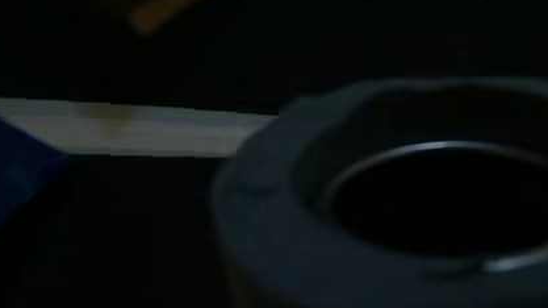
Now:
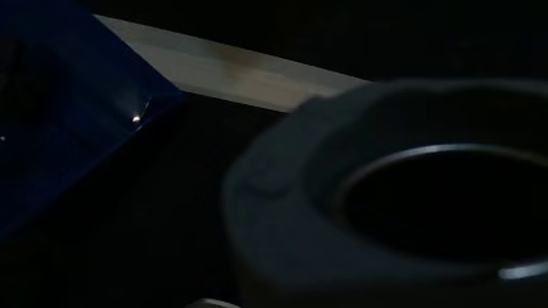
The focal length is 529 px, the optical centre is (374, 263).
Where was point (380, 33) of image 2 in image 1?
[247, 68]
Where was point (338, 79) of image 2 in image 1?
[216, 117]
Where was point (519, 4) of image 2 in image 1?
[372, 19]
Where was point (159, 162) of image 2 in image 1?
[58, 225]
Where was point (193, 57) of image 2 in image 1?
[73, 120]
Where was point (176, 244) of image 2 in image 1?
[89, 299]
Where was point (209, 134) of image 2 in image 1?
[102, 190]
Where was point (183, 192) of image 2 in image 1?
[86, 249]
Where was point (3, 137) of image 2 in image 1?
out of view
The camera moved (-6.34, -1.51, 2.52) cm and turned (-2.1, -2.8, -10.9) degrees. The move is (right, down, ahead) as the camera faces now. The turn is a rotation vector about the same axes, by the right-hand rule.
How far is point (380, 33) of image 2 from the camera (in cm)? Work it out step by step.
Match in image 1: (247, 68)
Lens distortion: small
With the camera's turn undone = (247, 68) rotated by (2.1, 2.8, 10.9) degrees = (313, 29)
Disparity in x = 313 - 380 = -67 px
Pixels from centre = 313 - 374 = -61 px
Depth = (focal length * move right - pixels from centre * move ahead) / disparity = (529 * (-6.34) - (-61) * 2.52) / (-67) = (-3353.86 - (-153.72)) / (-67) = -3200.14 / (-67) = 47.8 cm
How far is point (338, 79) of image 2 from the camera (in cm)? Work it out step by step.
Match in image 1: (216, 117)
Lens distortion: small
With the camera's turn undone = (216, 117) rotated by (2.1, 2.8, 10.9) degrees = (274, 73)
Disparity in x = 274 - 338 = -64 px
Pixels from centre = 274 - 374 = -100 px
Depth = (focal length * move right - pixels from centre * move ahead) / disparity = (529 * (-6.34) - (-100) * 2.52) / (-64) = (-3353.86 - (-252)) / (-64) = -3101.86 / (-64) = 48.5 cm
